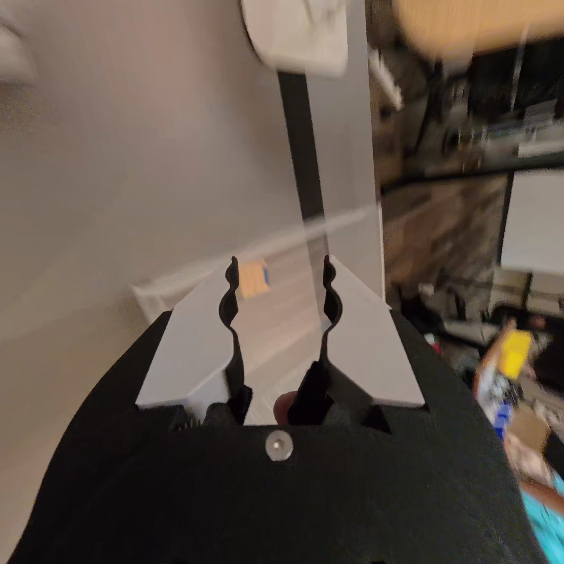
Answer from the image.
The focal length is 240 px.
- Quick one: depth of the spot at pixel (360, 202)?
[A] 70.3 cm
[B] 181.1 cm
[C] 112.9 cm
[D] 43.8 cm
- D
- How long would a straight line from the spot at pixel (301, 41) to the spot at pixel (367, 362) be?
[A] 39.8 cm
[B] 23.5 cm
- A
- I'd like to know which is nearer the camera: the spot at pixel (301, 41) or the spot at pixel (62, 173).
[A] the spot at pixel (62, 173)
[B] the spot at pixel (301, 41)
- A
